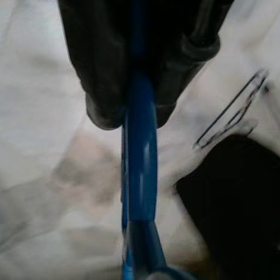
Which is nearer to the camera, would you say: the blue bar near (138, 151) or point (41, 140)? Answer in a sentence. Answer: In the comparison between the blue bar near (138, 151) and point (41, 140), the closer to the camera is the blue bar near (138, 151).
hey which is further back, point (22, 194) or point (210, 43)
Answer in a sentence. Answer: In this photo, of point (22, 194) and point (210, 43), the more distant one is point (22, 194).
For this image, determine the depth of point (204, 9). Measure in metres. Answer in a sentence. Answer: The image puts point (204, 9) at a depth of 0.068 meters.
Is point (148, 168) at less than 0.1 meters from the camera? Answer: Yes
What's the distance to point (186, 152) from the camera position (metres)? Answer in a sentence. Answer: The camera is separated from point (186, 152) by 0.979 meters.
What is the distance between the camera and point (9, 13) (metres)? Answer in a sentence. Answer: Seen from the camera, point (9, 13) lies at a depth of 0.616 meters.
